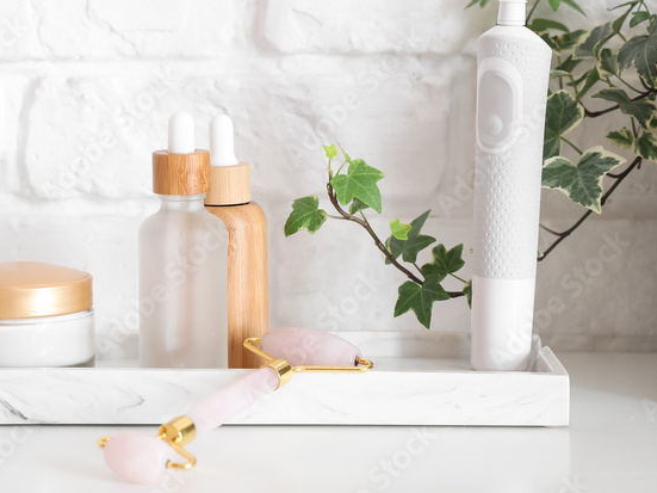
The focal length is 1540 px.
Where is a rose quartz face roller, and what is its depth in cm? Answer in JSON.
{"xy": [230, 401], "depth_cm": 64.8}
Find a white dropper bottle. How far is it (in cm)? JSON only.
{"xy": [181, 262], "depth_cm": 71.0}
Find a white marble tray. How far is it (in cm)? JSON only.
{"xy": [309, 399], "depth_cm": 68.0}
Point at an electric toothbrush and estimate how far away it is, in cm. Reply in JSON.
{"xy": [507, 149], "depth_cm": 70.2}
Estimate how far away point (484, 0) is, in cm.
77.7
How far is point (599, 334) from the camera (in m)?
0.804
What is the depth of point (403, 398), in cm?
68.1
